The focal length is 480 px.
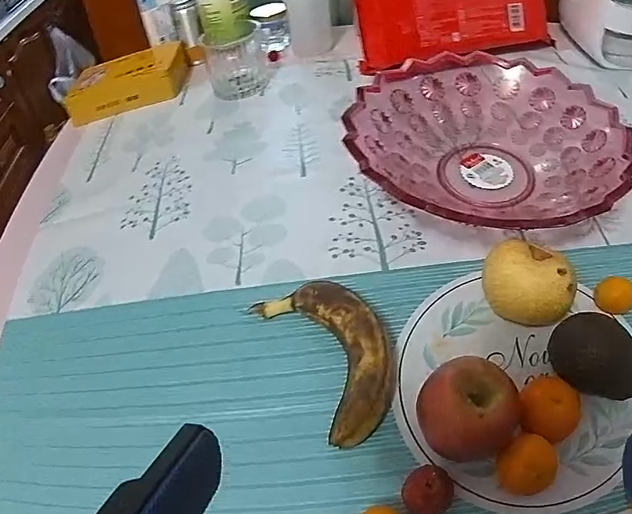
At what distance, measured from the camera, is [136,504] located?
79 millimetres

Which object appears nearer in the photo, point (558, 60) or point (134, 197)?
point (134, 197)

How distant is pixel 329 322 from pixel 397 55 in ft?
1.27

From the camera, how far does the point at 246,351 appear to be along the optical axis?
0.38m

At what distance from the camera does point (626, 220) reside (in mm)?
398

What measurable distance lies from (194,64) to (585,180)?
597 millimetres

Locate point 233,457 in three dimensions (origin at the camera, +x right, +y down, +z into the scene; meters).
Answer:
(-0.064, 0.140, 0.321)

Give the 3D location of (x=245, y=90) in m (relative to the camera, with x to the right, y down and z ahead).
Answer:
(-0.100, -0.220, 0.614)

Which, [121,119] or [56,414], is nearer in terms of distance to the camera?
[56,414]

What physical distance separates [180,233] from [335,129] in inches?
8.20

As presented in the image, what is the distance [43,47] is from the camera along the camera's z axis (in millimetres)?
1545

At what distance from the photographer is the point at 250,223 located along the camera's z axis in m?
0.46

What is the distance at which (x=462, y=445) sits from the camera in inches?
10.21

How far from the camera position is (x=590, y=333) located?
0.29 metres

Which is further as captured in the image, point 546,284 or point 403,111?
point 403,111

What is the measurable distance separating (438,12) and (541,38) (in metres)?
0.17

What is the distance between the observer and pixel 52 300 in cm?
44.7
